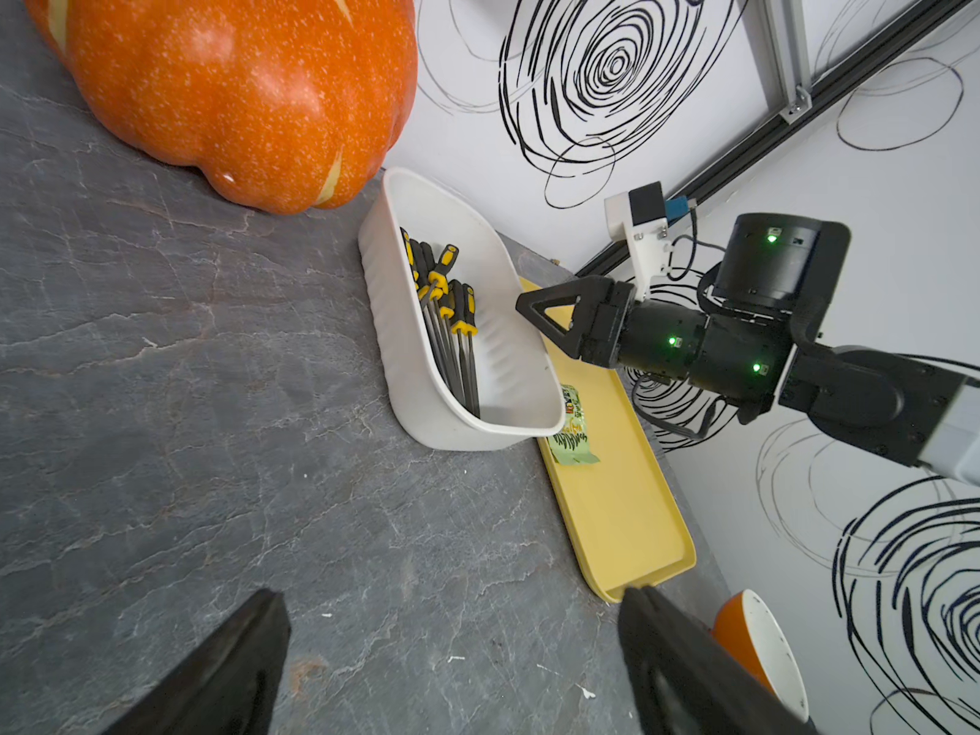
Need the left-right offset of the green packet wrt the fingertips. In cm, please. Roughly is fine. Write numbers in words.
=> Right by fourteen centimetres.
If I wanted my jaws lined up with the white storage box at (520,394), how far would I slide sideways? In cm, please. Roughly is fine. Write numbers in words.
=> Right by seven centimetres.
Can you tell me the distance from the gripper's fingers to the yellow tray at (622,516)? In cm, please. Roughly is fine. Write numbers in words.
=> Forty-four centimetres.
